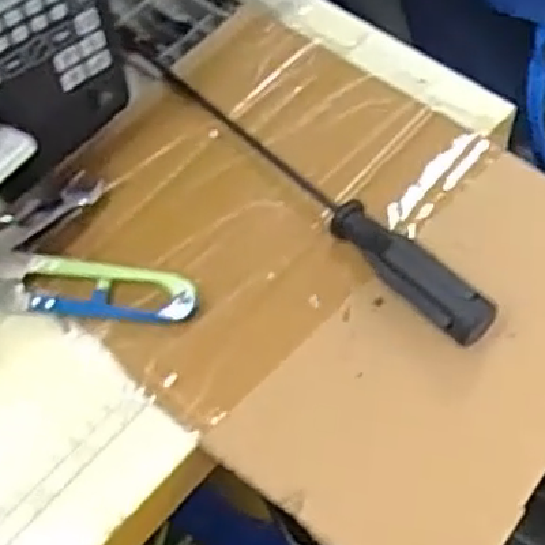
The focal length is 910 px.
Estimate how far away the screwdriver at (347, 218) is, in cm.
45.3
